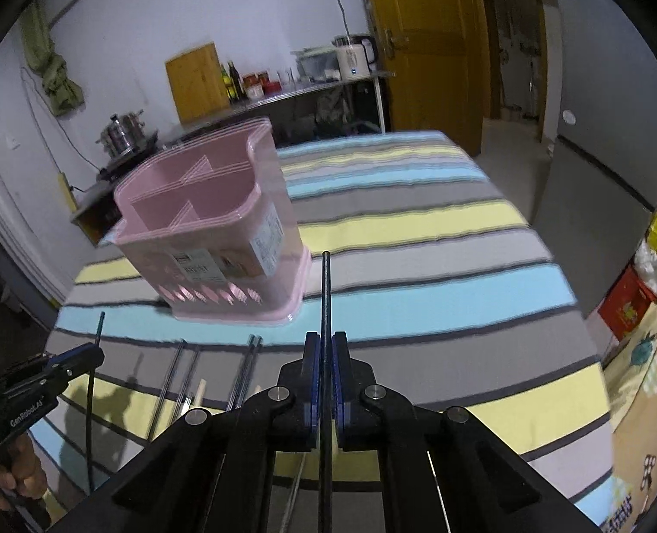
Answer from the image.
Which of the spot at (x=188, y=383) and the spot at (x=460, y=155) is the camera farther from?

The spot at (x=460, y=155)

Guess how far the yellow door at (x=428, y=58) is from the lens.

Around 112 cm

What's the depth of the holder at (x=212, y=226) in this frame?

Around 15 cm

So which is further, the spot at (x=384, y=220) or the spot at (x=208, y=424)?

The spot at (x=384, y=220)

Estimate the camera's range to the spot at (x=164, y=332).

Around 23 cm

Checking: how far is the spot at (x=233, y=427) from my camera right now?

Around 7 cm

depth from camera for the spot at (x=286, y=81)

Around 127 cm

